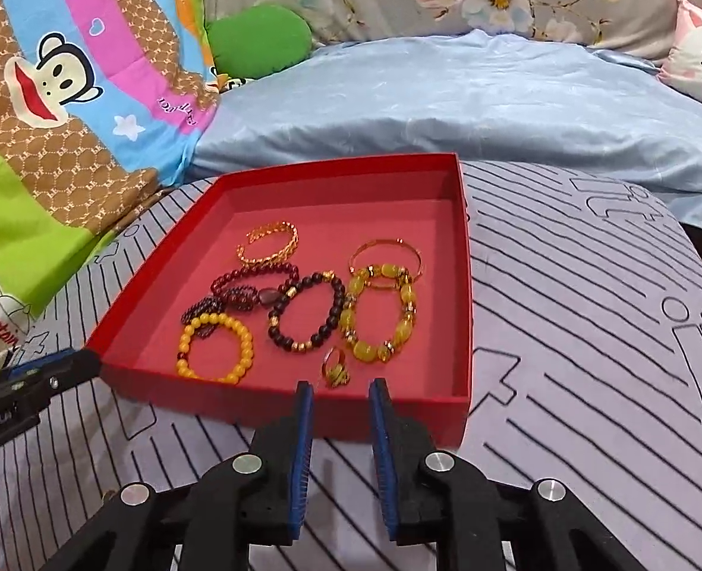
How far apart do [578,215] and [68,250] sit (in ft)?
1.90

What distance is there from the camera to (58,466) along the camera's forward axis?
18.5 centimetres

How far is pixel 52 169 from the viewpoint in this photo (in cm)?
38.9

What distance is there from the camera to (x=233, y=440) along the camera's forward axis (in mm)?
191

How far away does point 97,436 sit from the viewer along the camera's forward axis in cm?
20.2

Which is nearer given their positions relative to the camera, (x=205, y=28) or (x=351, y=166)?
(x=351, y=166)

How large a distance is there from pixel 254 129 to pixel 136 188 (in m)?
0.20

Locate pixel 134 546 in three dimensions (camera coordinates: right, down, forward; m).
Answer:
(-0.040, 0.048, 0.046)

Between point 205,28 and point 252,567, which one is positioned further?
point 205,28

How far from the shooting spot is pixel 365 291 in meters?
0.26

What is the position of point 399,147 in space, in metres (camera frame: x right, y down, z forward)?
(0.065, -0.181, 0.459)

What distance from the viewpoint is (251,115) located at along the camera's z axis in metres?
0.58

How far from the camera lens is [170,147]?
1.756 feet

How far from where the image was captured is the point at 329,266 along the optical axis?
0.947 feet

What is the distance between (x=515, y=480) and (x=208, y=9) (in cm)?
131.6

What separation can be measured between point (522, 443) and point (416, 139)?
1.285ft

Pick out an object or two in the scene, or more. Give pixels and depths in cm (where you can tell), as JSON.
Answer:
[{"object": "cartoon quilt", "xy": [10, 81]}, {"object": "light blue sheet", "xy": [486, 99], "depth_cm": 47.2}, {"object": "red tray", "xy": [248, 401], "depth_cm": 16.6}, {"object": "small ring", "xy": [336, 370]}]

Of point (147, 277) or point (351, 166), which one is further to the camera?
point (351, 166)
